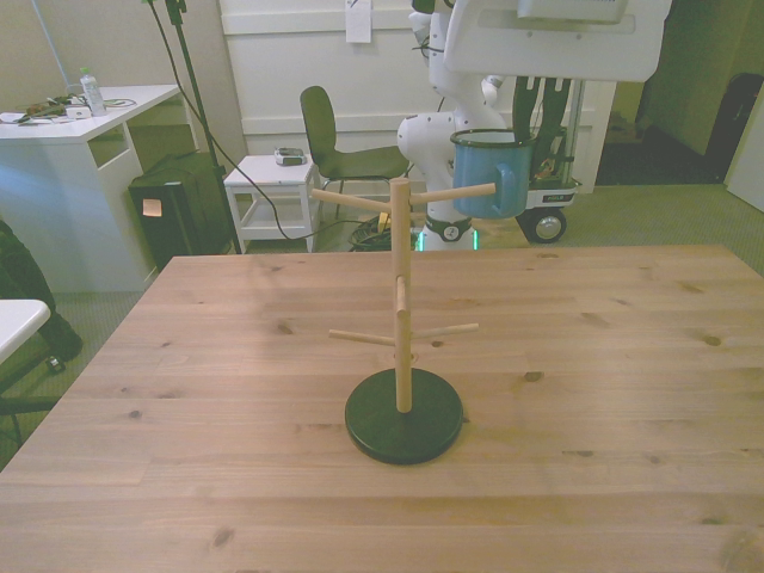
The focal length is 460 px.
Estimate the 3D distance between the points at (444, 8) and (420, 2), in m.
0.05
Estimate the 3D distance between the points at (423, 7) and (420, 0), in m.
0.02
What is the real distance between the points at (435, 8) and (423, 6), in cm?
2.4
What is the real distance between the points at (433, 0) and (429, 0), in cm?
0.9
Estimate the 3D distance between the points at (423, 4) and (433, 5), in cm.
2.0
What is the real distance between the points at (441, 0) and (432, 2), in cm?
1.5
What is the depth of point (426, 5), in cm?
82.0
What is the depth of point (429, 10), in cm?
83.3
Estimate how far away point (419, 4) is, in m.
0.82
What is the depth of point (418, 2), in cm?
81.8
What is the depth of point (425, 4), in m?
0.82
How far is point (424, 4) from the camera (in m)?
0.82
